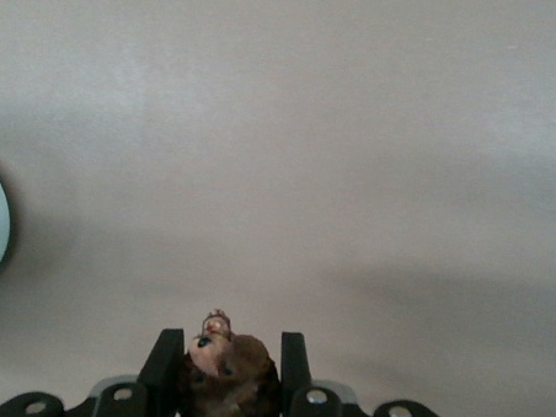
(1) The surface at x=362, y=208 is how far from the lion statue located at x=226, y=383? Report lengths in cm.
Solution: About 19.1 centimetres.
(2) Say which is nearer to the lens: the lion statue located at x=226, y=383 or the surface at x=463, y=407.
Solution: The lion statue located at x=226, y=383.
(3) How far apart are the surface at x=421, y=151 and the surface at x=463, y=407 in real space, point to point? Report lengths in cm.
Solution: About 16.9 centimetres.
(4) How far does the camera sit from the surface at x=540, y=209? Report lengths in cm.
Solution: About 29.1 centimetres.
(5) does the surface at x=6, y=160 exceed 65 centimetres in distance from the camera
True or false?
Solution: False.
(6) Guess how far the surface at x=58, y=5 is from the lens. Report lengths in cm.
Solution: About 30.6 centimetres.
(7) Compare the depth of the surface at x=421, y=151 and the surface at x=206, y=372. Which is farther?
Solution: The surface at x=421, y=151.
